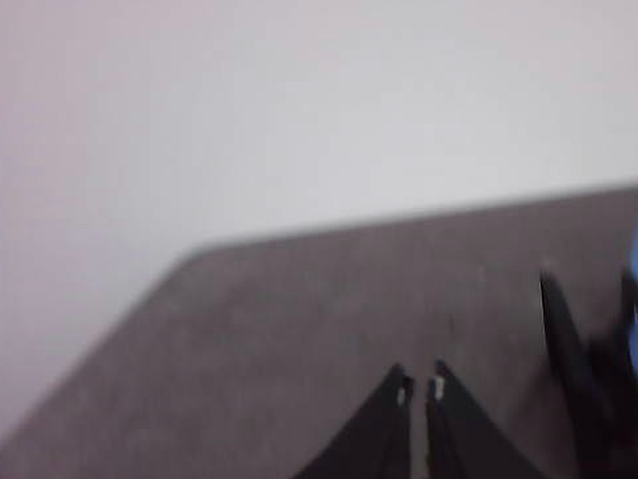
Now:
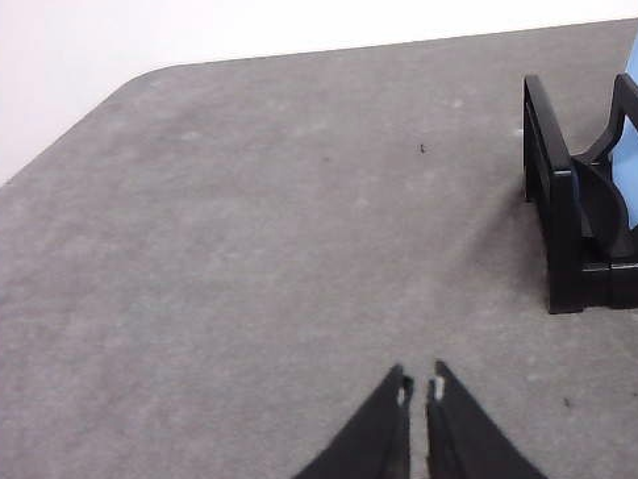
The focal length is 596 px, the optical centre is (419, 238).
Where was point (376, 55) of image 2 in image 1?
[404, 228]
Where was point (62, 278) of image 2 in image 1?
[125, 470]
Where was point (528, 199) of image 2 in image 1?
[553, 378]
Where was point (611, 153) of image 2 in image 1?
[626, 335]
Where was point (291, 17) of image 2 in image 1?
[327, 198]
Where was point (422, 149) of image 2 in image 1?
[452, 325]
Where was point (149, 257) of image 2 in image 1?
[204, 446]
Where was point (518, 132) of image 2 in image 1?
[539, 310]
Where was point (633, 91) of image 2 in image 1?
out of view
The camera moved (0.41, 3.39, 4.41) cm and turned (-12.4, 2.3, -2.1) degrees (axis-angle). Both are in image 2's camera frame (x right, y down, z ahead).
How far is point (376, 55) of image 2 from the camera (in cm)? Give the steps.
Same point in image 1: (404, 228)
Lens distortion: small
Without the rotation = (404, 228) rotated by (12.4, -2.3, 2.1) degrees = (382, 95)
Shift in y = 95 - 55 = 40 px
Pixels from centre = 95 - 238 = -143 px
Depth = (focal length × move down - pixels from centre × move ahead) / shift = (596 × 3.39 - (-143) × 4.41) / 40 = (2020.44 - (-630.63)) / 40 = 2651.07 / 40 = 66.3 cm
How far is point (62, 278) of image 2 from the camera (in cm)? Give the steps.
Same point in image 1: (125, 470)
Lens distortion: small
Without the rotation = (125, 470) rotated by (12.4, -2.3, 2.1) degrees = (106, 323)
Shift in y = 323 - 278 = 45 px
Pixels from centre = 323 - 238 = 85 px
Depth = (focal length × move down - pixels from centre × move ahead) / shift = (596 × 3.39 - 85 × 4.41) / 45 = (2020.44 - 374.85) / 45 = 1645.59 / 45 = 36.6 cm
